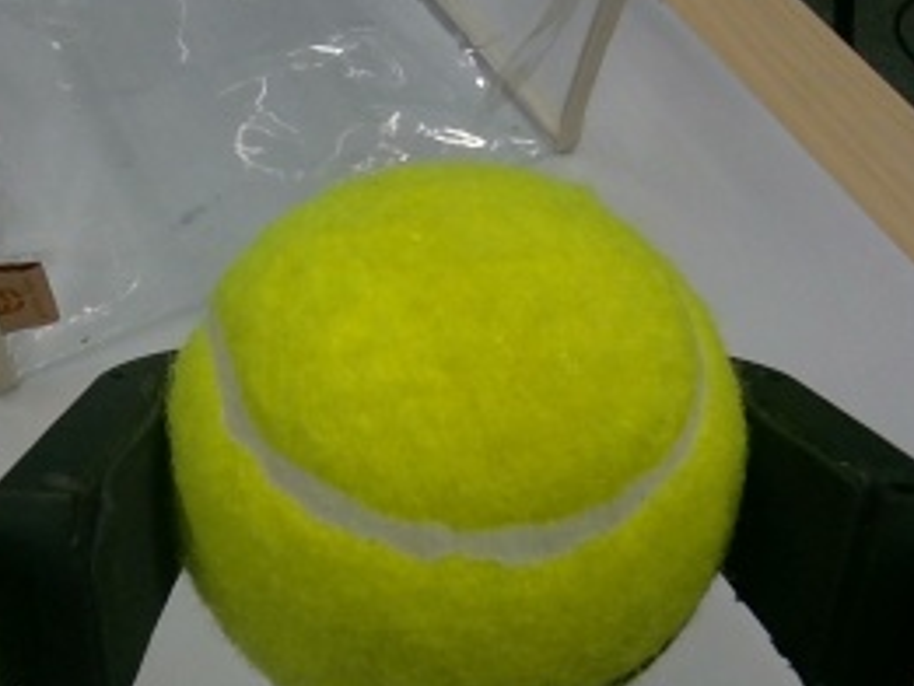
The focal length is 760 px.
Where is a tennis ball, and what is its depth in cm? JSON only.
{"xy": [460, 432], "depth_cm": 6.8}
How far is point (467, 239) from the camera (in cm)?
7.8
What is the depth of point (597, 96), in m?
0.342
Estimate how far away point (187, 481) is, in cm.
7.9
